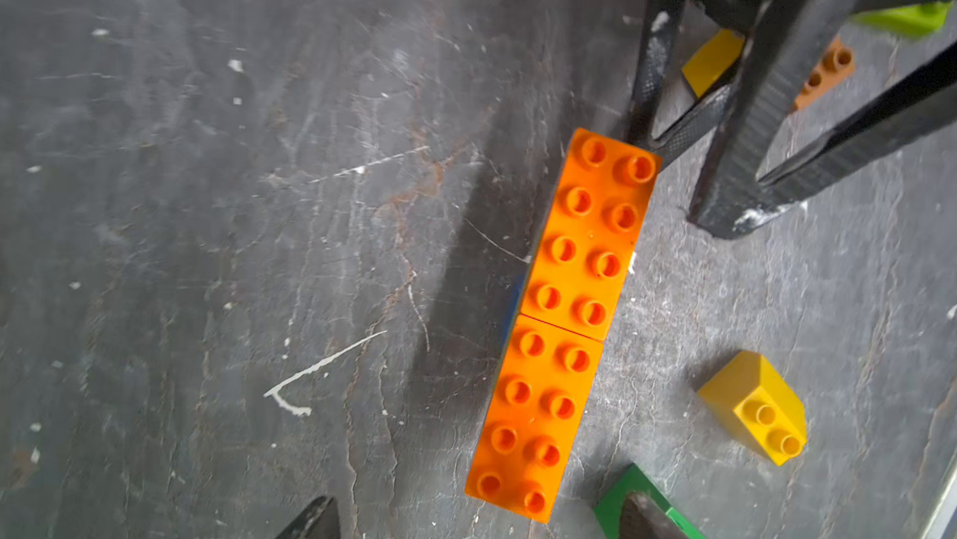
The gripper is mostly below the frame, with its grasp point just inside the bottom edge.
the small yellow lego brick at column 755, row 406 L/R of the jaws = Right
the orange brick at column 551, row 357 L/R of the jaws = Right
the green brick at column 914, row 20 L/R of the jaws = Right
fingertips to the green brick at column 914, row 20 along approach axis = 15.8 centimetres
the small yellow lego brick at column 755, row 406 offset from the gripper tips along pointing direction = 6.1 centimetres
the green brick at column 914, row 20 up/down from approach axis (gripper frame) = 12.3 centimetres up
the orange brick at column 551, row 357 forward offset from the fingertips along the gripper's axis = 4.5 centimetres
